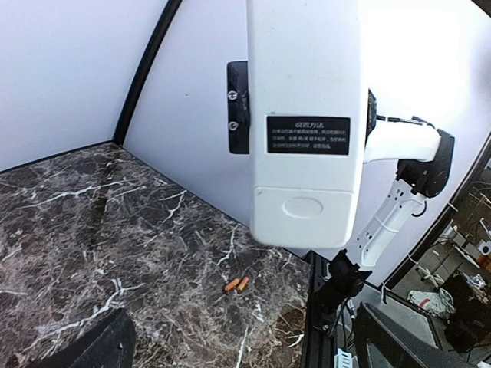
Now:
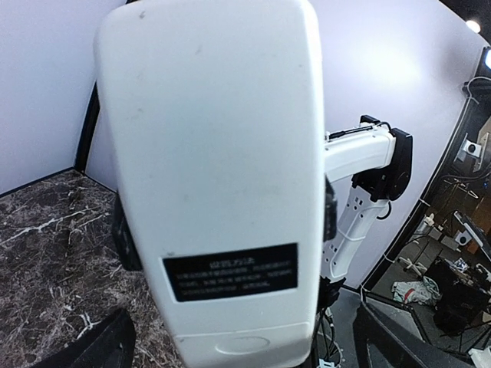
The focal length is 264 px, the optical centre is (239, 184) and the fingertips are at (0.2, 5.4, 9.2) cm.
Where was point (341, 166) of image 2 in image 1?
[391, 146]
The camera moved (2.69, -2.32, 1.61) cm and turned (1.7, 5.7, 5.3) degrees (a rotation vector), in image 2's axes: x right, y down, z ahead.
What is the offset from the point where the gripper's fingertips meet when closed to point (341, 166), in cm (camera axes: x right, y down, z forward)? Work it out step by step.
In image 1: (391, 146)
Lens distortion: too large to triangulate
Depth ~ 31.0 cm
Right of the camera ~ 12.7 cm
Down from the camera ~ -2.3 cm
Offset = (right, down, depth) - fingertips = (12.7, -2.3, 31.0) - (0.2, 5.4, 9.2) = (12.5, -7.7, 21.8) cm
Between the fingers? no
